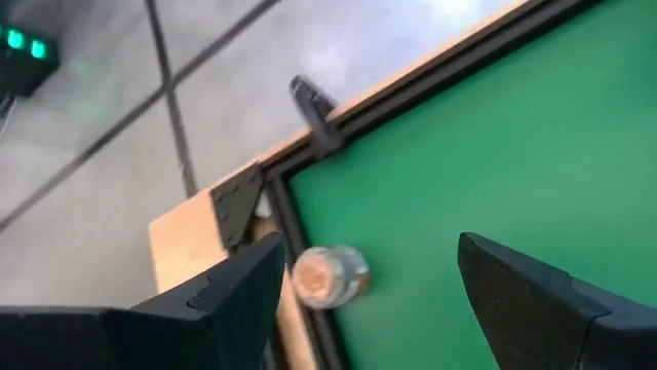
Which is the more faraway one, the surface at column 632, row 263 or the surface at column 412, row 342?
surface at column 412, row 342
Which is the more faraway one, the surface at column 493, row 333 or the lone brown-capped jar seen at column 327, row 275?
lone brown-capped jar seen at column 327, row 275
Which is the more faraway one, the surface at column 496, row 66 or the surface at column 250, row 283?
surface at column 496, row 66
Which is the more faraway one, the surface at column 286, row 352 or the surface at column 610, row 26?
surface at column 286, row 352
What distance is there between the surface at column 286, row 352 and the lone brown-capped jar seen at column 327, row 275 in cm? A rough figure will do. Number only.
10
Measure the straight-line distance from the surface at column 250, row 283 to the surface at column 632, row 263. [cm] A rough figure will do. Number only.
22
